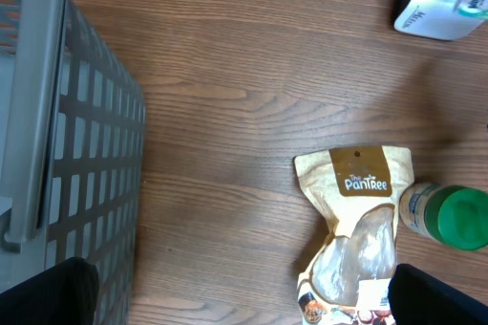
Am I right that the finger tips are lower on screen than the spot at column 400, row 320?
no

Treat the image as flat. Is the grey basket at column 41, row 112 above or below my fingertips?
above

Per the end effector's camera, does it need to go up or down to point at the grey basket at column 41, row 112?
up

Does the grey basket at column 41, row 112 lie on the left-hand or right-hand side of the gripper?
left

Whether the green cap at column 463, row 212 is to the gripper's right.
yes

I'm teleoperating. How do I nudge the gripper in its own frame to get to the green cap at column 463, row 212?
232mm to the right, 111mm down, 197mm forward

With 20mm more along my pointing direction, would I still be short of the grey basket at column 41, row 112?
yes

